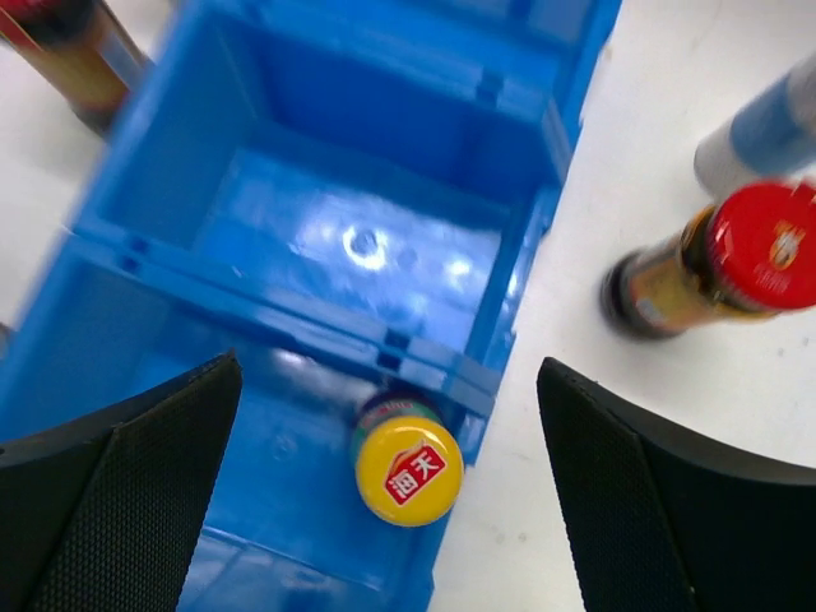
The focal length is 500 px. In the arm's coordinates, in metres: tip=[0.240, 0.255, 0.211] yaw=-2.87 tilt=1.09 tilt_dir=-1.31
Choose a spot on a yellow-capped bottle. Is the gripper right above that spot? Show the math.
Yellow-capped bottle: at (409, 466)
Going straight down, the gripper lands at: (388, 388)
Gap right in the image ≈ 0.008 m
Gap up in the image ≈ -0.028 m
Image right, in the arm's axes = (cos(yaw), sin(yaw)) = (cos(-2.87), sin(-2.87)) = (-0.963, -0.268)
Image up, in the arm's axes = (-sin(yaw), cos(yaw)) = (0.268, -0.963)
Move = gap right × image right + gap up × image up = 0.008 × (-0.963, -0.268) + (-0.028) × (0.268, -0.963) = (-0.015, 0.025) m
Goal = tip + move = (0.240, 0.255) + (-0.015, 0.025) = (0.225, 0.280) m
Distance to move = √((-0.015)² + 0.025²) = 0.029 m
Lined up (within 0.02 m)? 0.029 ≥ 0.02, so no
